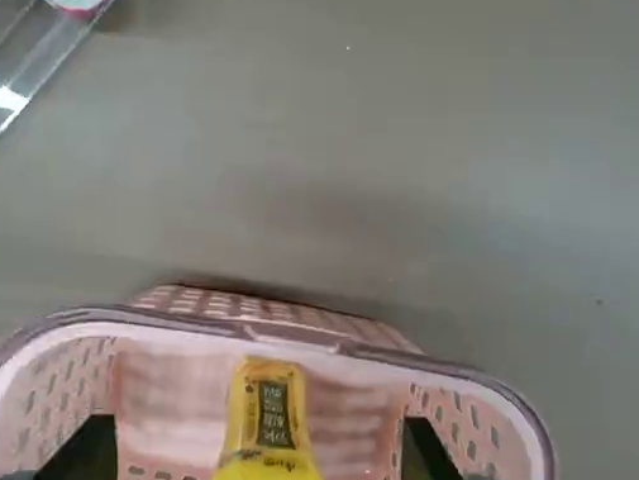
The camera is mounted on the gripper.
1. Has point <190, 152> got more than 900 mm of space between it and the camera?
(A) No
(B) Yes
(A) No
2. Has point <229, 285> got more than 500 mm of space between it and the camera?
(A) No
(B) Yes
(A) No
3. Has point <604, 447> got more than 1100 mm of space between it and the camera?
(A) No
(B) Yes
(A) No
